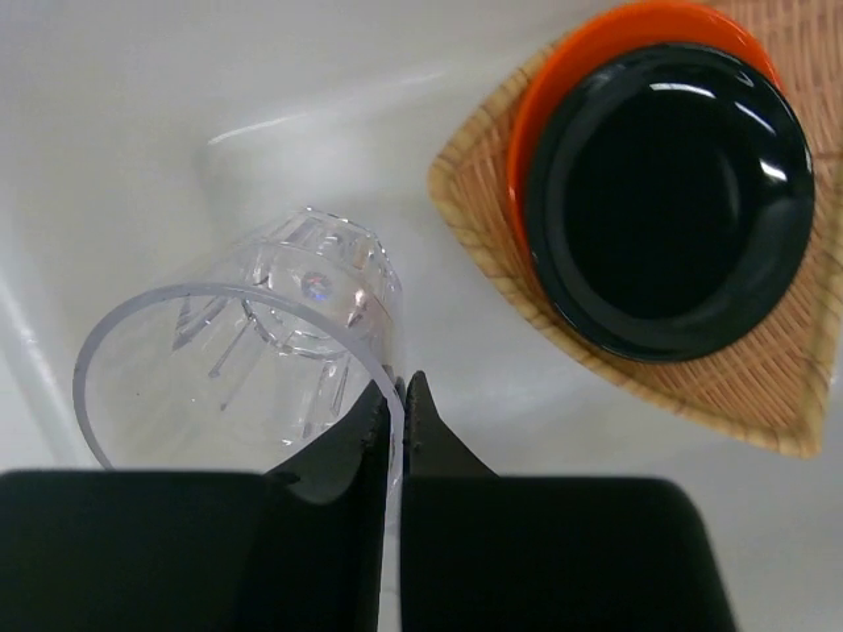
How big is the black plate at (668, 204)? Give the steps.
Physical size ≈ 15.1 cm
Edges: (669, 44), (669, 360)
Size in pixels = 360 − 44 = 316 px
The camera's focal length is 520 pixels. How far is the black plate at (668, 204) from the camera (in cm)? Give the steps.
Depth = focal length × physical size ÷ size in pixels = 520 × 15.1 ÷ 316 = 24.8 cm
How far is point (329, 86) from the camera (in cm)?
24.8
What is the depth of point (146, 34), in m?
0.235
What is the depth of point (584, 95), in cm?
24.0
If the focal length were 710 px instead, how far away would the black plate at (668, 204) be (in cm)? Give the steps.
Depth = focal length × physical size ÷ size in pixels = 710 × 15.1 ÷ 316 = 33.9 cm
